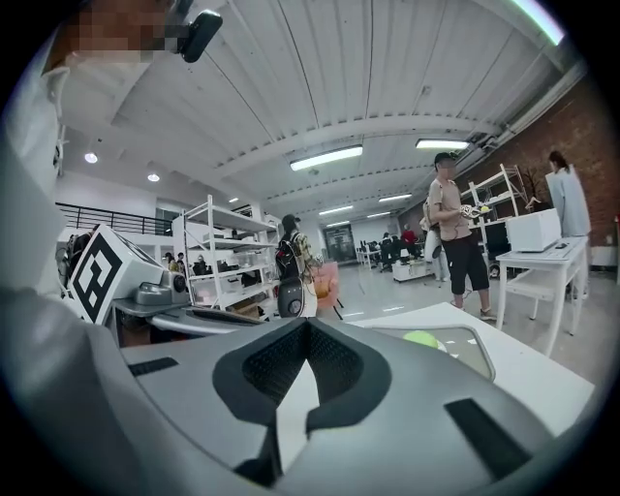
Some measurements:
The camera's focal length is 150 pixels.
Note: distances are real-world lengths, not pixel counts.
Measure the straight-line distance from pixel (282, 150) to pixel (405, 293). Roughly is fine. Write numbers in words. three hundred forty-six centimetres
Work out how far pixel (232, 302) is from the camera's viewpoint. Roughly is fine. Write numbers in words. one hundred seventy centimetres
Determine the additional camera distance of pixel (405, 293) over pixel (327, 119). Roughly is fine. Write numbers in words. eighty-three centimetres
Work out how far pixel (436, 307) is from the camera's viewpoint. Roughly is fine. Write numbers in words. forty-seven centimetres
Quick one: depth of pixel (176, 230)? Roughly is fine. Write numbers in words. five hundred fifty-five centimetres
